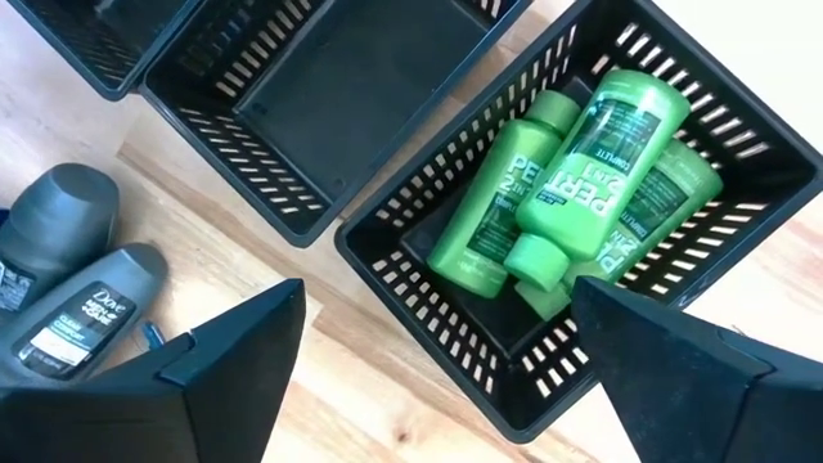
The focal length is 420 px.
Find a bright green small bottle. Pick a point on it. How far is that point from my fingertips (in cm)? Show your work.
Where the fingertips would meet: at (450, 303), depth ≈ 10.9 cm
Bright green small bottle: at (682, 184), depth ≈ 17.6 cm
Ahead = object depth - fingertip depth = 17.6 - 10.9 = 6.7 cm
Right of the fingertips ≈ 10.5 cm
Down from the fingertips ≈ -3.8 cm
Total distance = √(ahead² + right² + down²) = √(6.7² + 10.5² + (-3.8)²) = 13.0 cm
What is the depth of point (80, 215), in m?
0.211
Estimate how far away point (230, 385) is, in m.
0.069
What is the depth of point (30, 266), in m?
0.210
